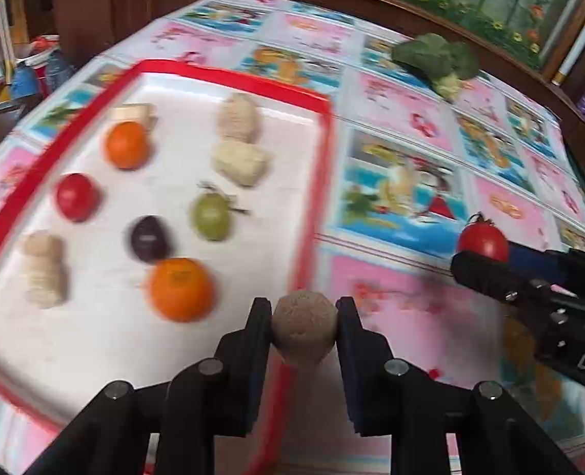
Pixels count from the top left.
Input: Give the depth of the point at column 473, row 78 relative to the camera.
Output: approximately 38.8 cm
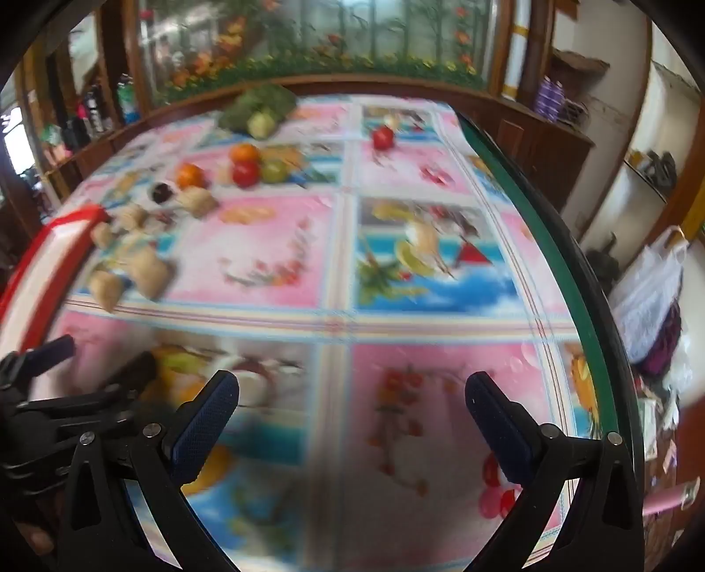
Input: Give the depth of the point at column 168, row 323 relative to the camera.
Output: approximately 15.5 cm
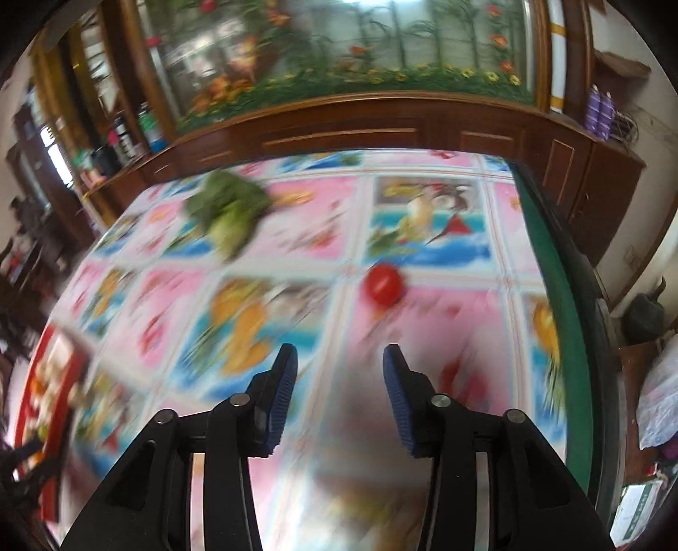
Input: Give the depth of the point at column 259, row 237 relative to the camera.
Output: approximately 27.9 cm
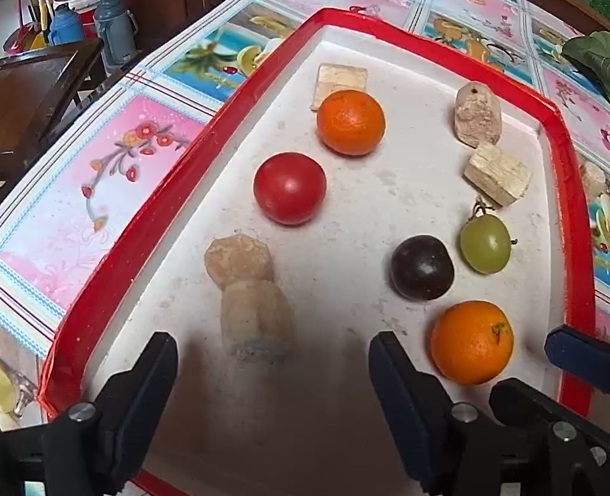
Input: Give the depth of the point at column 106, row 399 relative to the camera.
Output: approximately 7.5 cm
